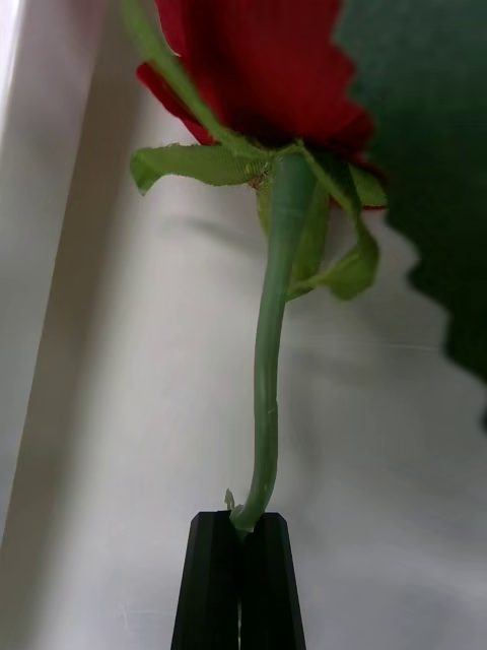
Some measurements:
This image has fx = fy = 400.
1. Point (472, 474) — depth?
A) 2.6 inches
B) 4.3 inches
B
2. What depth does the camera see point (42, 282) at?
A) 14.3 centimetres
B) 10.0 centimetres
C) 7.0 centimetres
B
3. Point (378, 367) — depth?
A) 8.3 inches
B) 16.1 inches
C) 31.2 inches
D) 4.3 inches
D
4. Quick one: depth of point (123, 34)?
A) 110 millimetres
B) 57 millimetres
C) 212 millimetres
A
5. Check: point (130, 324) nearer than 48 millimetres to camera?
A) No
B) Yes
A
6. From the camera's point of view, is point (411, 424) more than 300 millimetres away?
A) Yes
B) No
B
